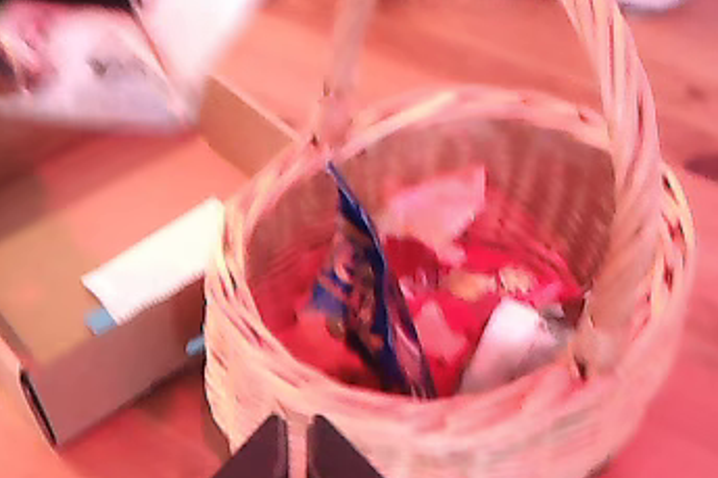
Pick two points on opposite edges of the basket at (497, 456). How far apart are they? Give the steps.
Actual size: about 18.4 cm
Edges: (285, 151), (673, 355)
Size in the image = sqrt((673 - 285)^2 + (355 - 151)^2) = 438 px
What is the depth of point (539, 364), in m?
0.36
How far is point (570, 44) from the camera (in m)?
0.68
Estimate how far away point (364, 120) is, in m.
0.45
